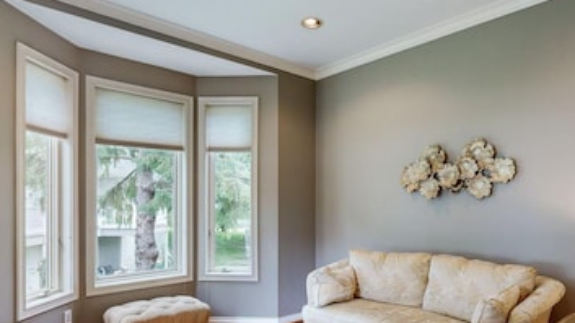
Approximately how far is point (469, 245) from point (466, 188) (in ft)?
1.54

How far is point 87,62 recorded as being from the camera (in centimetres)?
379

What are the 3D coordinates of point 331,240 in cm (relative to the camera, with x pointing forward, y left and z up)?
(431, -51, -89)

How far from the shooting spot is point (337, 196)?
428cm

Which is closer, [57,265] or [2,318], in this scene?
[2,318]

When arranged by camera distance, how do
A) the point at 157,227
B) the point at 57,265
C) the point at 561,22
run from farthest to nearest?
the point at 157,227 > the point at 57,265 > the point at 561,22

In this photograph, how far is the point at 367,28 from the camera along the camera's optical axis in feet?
11.6

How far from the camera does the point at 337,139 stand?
4.35 m

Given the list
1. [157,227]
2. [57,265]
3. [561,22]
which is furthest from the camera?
[157,227]

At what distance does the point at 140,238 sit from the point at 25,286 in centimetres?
112

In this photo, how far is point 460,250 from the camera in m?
3.16

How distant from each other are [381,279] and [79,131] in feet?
9.55

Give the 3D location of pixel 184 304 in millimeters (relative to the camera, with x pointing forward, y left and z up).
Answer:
(3551, 904, -1297)

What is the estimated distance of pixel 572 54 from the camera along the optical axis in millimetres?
2654

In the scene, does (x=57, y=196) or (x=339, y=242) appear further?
(x=339, y=242)

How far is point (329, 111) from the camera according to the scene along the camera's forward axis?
4477mm

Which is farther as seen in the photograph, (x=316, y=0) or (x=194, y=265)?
(x=194, y=265)

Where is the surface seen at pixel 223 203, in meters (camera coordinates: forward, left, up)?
(4.32, 0.66, -0.47)

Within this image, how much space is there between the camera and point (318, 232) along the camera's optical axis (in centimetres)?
447

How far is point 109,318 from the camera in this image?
11.0ft

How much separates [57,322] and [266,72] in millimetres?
2947

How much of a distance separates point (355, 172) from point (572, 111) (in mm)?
1992

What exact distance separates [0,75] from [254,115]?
213 centimetres
